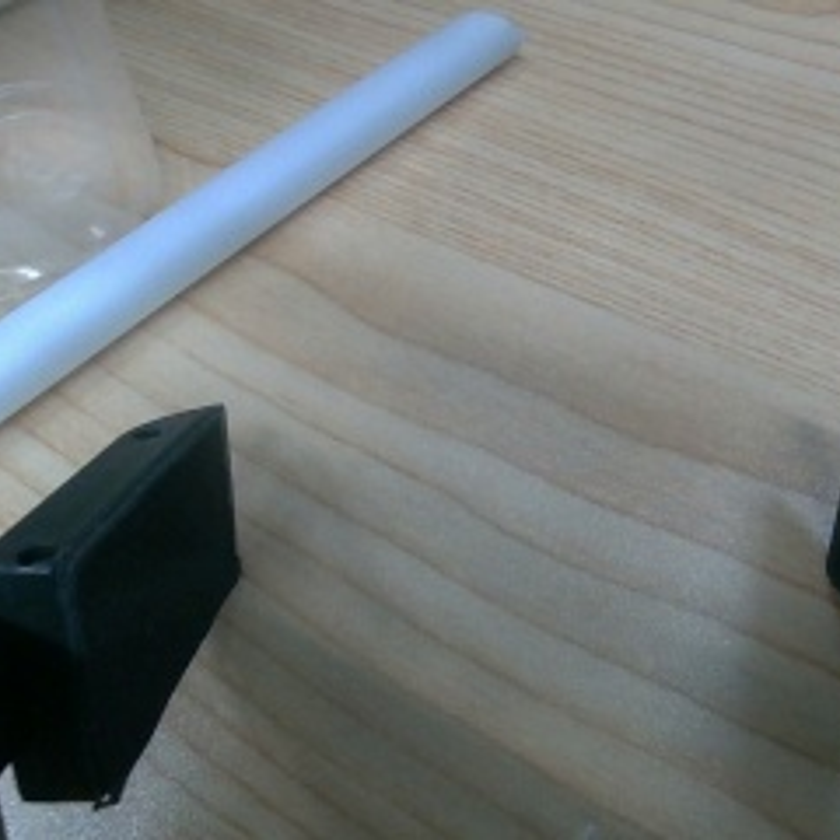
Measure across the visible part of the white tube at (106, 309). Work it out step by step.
Physical size ≈ 1.1 cm
Endpoints: (79, 272), (122, 331)
Apparent size = √((122 - 79)² + (331 - 272)²) = 73 px
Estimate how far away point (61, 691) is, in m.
0.061
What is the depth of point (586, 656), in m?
0.096
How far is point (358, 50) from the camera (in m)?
0.151
